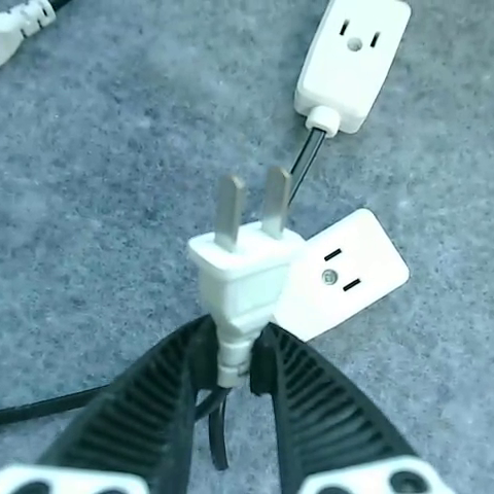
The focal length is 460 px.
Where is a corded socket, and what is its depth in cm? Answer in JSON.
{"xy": [353, 48], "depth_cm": 16.6}
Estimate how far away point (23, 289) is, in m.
0.164
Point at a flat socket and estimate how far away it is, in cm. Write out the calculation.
Position in the image: (343, 275)
Edges: (307, 240), (353, 314)
Span in the image = sqrt((353 - 307)^2 + (314 - 240)^2) = 87 px
Physical span ≈ 2.9 cm
Depth = focal length * physical span / span in the image = 460 * 2.9 / 87 = 15.3 cm
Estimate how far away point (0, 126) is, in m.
0.171
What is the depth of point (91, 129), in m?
0.173
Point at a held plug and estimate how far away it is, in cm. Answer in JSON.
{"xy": [238, 273], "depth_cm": 10.1}
